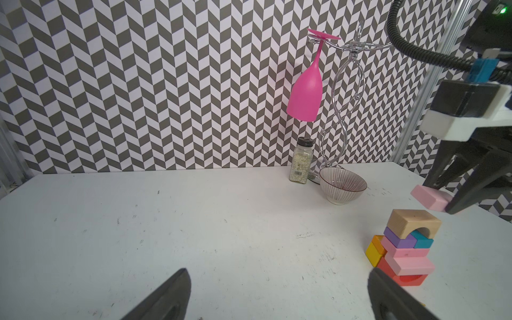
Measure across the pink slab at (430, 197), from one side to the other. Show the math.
Real span ≈ 2.8 cm
Opposite edges: (428, 209), (433, 188)
Span in pixels = sqrt((433 - 428)^2 + (209 - 188)^2) = 22 px
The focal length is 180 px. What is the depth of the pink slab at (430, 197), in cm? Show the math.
Depth = focal length * real span / span in pixels = 180 * 2.8 / 22 = 22.9 cm
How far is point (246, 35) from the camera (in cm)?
43.9
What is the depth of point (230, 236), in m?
0.318
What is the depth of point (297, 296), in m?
0.246
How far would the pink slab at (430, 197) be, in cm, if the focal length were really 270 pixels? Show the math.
Depth = focal length * real span / span in pixels = 270 * 2.8 / 22 = 34.4 cm
